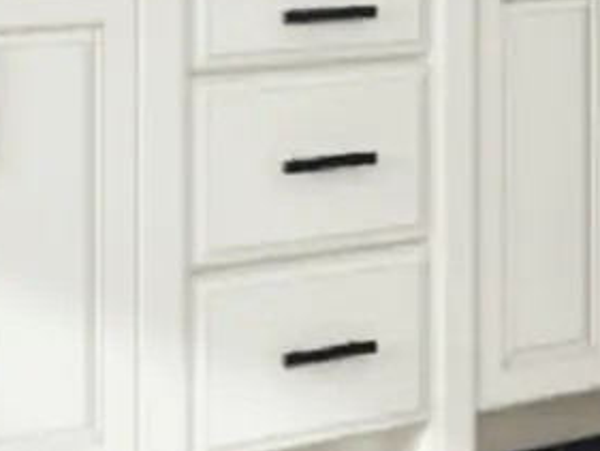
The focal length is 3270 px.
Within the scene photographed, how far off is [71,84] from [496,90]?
0.89 metres

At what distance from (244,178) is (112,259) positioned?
295mm

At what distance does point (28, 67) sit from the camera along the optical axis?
14.9 ft

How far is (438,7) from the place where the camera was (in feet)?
16.8

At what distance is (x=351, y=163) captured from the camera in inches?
197

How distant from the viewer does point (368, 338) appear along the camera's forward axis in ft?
16.7

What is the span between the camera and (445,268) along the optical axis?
5.16 metres

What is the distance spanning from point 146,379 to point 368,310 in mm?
476

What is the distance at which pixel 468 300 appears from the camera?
17.1ft

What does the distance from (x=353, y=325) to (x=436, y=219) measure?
0.77 ft

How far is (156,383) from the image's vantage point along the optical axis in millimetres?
4754

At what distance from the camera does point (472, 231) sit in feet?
17.1

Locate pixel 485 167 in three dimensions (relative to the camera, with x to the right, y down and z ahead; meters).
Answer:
(0.30, -0.09, 5.22)

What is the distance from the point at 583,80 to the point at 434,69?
0.35m

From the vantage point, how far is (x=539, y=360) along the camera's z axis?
211 inches

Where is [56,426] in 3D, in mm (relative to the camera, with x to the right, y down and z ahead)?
(-343, 283, 4639)

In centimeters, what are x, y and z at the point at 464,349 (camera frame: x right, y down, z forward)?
(26, 20, 521)
